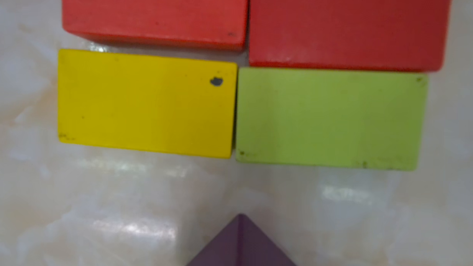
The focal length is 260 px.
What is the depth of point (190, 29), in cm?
8.3
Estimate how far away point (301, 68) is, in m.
0.085
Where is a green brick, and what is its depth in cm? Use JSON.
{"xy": [345, 119], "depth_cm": 8.5}
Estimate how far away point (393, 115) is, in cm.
8.4
